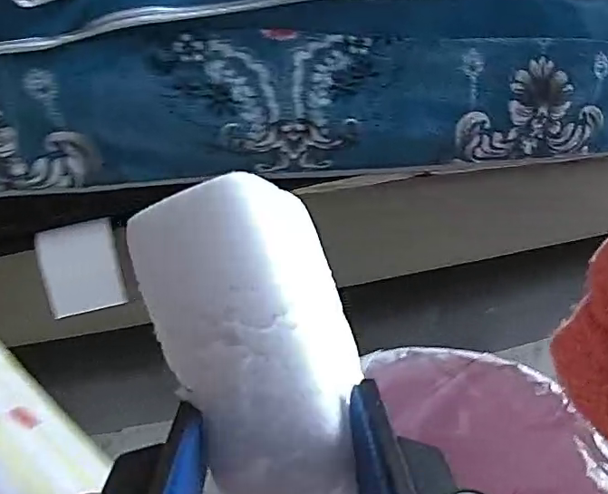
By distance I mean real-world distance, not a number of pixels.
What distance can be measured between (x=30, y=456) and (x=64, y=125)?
33.6 centimetres

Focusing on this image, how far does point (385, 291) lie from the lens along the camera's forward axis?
2.969ft

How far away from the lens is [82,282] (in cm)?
56.2

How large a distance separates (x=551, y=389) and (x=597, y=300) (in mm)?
256

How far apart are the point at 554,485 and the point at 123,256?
47.1 centimetres

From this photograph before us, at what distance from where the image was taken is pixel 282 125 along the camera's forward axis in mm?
517

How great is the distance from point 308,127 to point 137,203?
188mm

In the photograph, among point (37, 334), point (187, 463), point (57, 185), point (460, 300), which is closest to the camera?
point (187, 463)

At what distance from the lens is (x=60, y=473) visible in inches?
7.98

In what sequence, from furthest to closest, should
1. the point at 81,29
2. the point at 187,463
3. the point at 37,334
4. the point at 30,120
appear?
the point at 37,334 > the point at 30,120 > the point at 81,29 > the point at 187,463

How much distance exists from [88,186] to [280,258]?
17.70 inches

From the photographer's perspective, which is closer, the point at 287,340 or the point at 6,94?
the point at 287,340

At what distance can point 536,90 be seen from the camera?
573mm

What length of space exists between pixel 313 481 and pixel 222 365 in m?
0.029

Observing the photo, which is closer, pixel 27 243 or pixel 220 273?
pixel 220 273

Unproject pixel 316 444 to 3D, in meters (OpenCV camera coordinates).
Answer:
(0.003, 0.038, 0.102)

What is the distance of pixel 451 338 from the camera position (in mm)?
822

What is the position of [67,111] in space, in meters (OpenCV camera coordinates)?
(-0.205, -0.120, 0.448)

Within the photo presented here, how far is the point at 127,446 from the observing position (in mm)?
659

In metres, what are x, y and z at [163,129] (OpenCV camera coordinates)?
(-0.126, -0.107, 0.485)

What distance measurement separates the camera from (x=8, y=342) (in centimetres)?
57.9

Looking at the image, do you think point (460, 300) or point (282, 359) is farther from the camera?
point (460, 300)

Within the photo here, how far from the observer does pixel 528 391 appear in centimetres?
40.7
